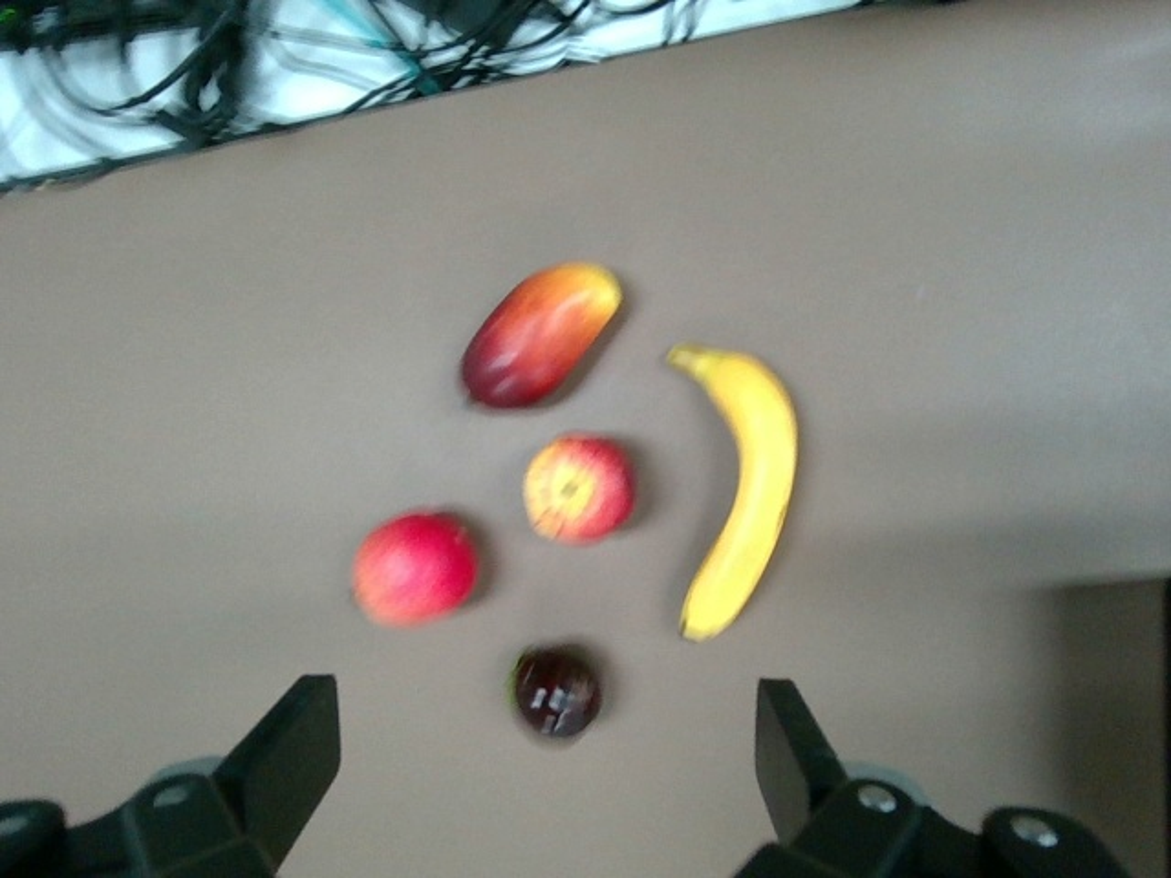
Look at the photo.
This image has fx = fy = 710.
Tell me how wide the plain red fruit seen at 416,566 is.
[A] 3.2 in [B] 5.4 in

[A]

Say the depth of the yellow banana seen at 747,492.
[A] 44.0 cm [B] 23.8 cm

[A]

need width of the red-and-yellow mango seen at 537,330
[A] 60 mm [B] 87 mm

[A]

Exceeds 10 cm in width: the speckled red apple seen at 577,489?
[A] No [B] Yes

[A]

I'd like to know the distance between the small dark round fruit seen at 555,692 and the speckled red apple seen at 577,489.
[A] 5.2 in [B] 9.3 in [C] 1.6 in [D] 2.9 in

[A]

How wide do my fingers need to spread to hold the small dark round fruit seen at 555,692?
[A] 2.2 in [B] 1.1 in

[A]

